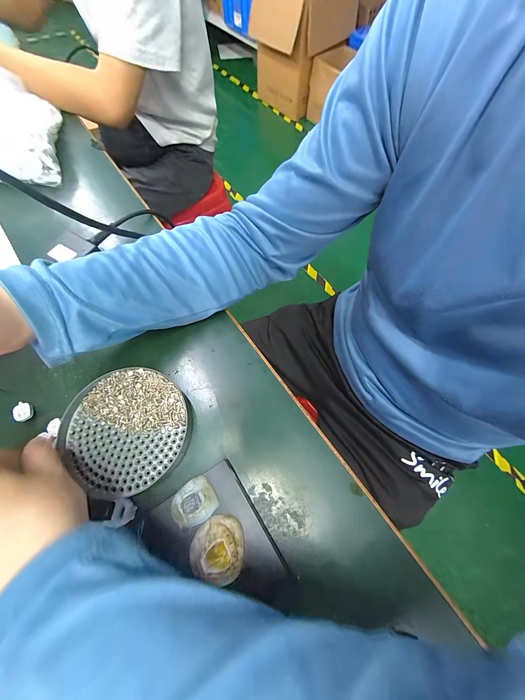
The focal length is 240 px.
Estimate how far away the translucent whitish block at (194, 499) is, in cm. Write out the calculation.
Endpoints: (173, 519), (214, 488)
True size ≈ 4.2 cm
Size in the image = √((214 − 173)² + (519 − 488)²) = 51 px
Distance = focal length × true size ÷ size in the image = 240 × 4.2 ÷ 51 = 19.8 cm
